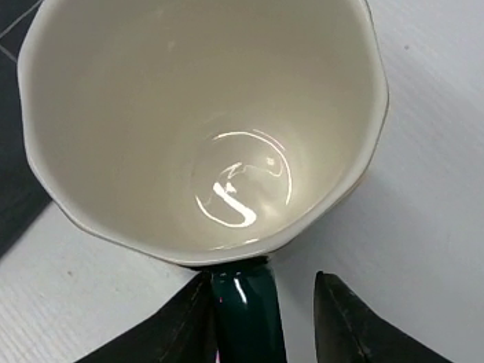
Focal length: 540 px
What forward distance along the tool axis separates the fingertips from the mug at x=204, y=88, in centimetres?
It's 4.4 centimetres.

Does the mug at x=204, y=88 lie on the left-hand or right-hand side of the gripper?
The answer is left.

